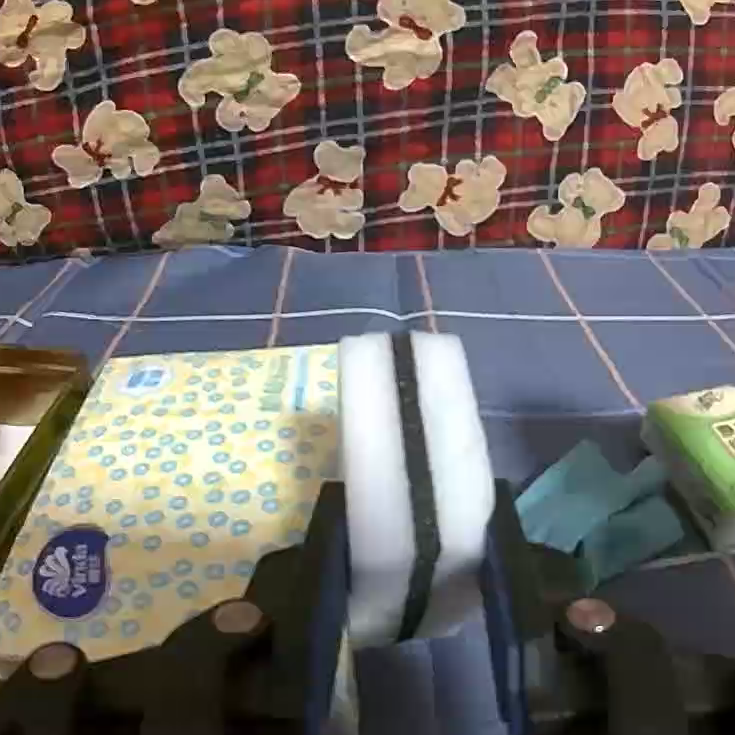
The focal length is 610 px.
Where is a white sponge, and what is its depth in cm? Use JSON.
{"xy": [418, 476], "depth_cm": 10.8}
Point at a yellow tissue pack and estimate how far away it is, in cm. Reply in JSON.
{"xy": [190, 467], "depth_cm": 15.6}
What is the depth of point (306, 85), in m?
0.362
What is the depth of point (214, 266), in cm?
39.1
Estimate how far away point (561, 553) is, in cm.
9.6
